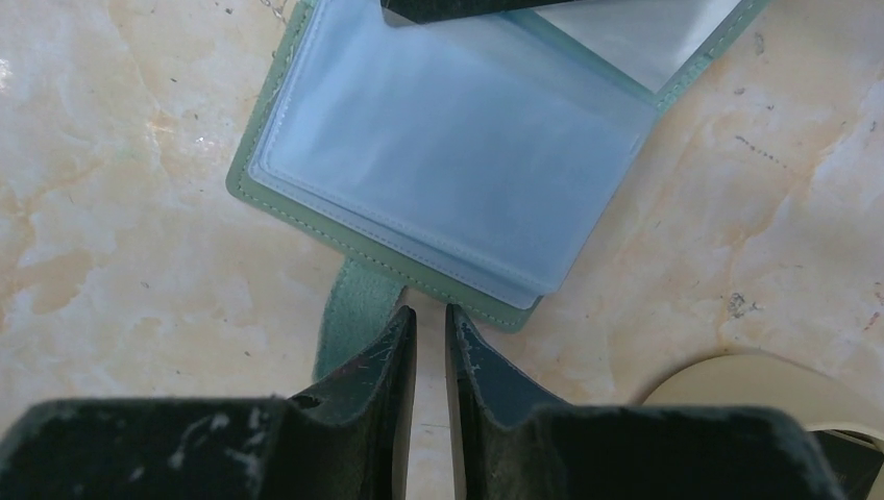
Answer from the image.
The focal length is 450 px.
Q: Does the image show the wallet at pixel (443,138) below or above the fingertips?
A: above
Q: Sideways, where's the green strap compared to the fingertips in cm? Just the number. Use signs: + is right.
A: -2.2
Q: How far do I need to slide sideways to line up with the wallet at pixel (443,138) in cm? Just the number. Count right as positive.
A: 0.4
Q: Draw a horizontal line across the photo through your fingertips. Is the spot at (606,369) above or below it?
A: below
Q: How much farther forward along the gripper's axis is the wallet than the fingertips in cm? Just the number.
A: 2.4
